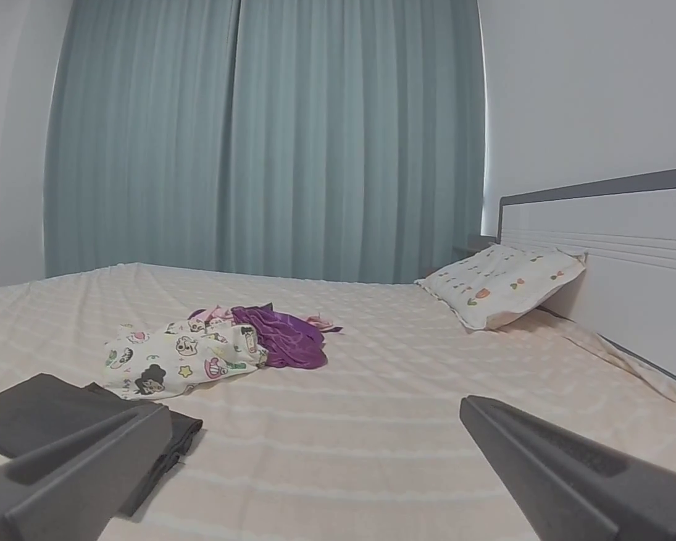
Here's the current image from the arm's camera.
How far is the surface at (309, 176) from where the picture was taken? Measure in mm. About 1844 millimetres.
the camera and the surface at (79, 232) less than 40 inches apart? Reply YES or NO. NO.
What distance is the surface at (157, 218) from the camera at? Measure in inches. About 76.1 inches.
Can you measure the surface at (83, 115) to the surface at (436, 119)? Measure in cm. About 259.8 centimetres.
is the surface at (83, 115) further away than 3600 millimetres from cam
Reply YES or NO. NO.
